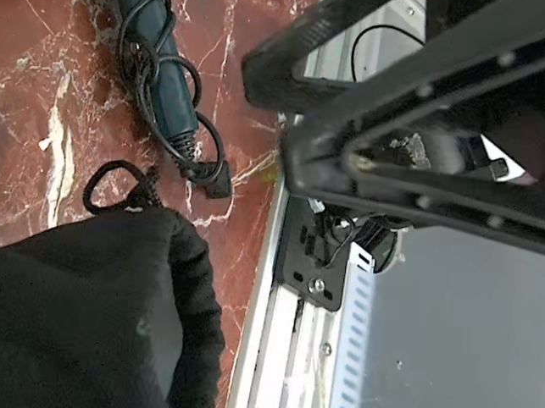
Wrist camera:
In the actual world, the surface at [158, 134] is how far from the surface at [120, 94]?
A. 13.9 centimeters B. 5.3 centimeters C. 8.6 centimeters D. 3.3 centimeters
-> B.
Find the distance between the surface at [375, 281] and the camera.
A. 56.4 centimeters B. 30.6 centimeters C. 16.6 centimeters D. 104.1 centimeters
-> A.
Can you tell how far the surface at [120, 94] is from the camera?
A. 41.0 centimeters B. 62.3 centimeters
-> A.
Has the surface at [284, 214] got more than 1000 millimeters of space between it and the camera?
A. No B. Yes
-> A.
